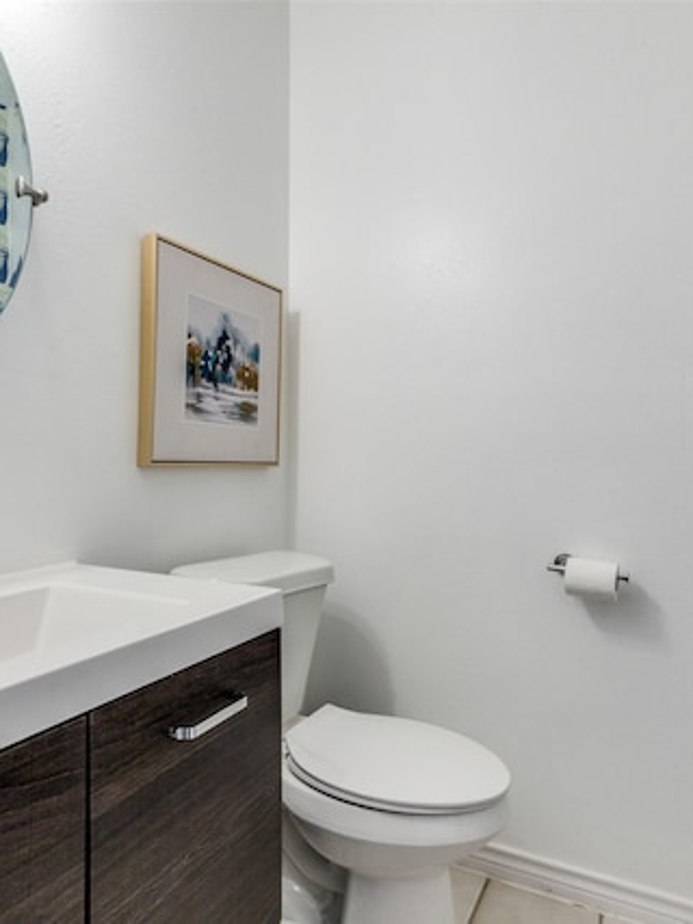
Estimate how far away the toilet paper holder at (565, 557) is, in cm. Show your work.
Edges: (547, 565), (629, 577)
True span ~ 19.8 cm
Span in the image = sqrt((629 - 547)**2 + (577 - 565)**2) = 83 px
Focal length ~ 620 px
Distance = focal length * true span / span in the image = 620 * 19.8 / 83 = 147.9 cm
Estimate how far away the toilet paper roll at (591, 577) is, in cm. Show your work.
Edges: (563, 573), (621, 582)
True span ~ 13.2 cm
Span in the image = sqrt((621 - 563)**2 + (582 - 573)**2) = 59 px
Distance = focal length * true span / span in the image = 620 * 13.2 / 59 = 138.7 cm
